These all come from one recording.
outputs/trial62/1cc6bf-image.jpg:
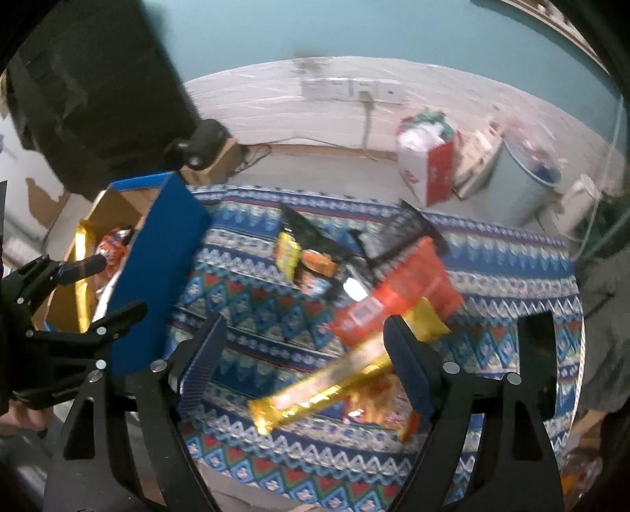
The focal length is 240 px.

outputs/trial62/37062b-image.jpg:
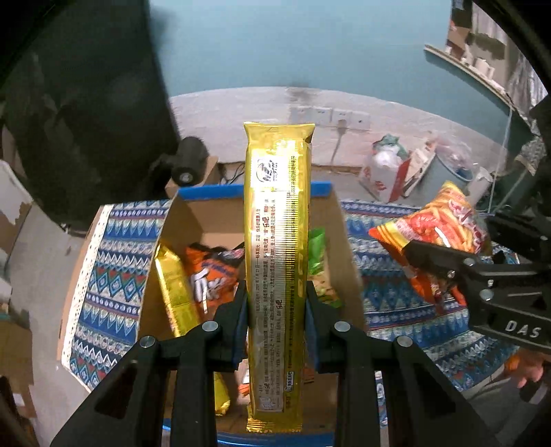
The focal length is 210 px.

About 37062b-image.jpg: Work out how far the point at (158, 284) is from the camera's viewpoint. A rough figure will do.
Close to 22 cm.
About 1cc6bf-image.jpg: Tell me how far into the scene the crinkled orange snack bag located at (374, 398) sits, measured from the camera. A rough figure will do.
About 20 cm.
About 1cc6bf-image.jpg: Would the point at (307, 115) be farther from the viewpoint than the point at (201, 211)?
yep
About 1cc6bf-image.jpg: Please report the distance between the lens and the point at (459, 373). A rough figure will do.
Maybe 7 cm.
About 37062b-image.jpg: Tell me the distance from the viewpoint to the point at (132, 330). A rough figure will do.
It's roughly 27 cm from the lens.
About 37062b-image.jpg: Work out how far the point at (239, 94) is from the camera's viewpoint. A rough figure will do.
68 cm from the camera.
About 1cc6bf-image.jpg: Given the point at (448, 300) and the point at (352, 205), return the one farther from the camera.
The point at (352, 205).
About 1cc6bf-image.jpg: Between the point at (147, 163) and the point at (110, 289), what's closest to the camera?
Looks like the point at (110, 289).
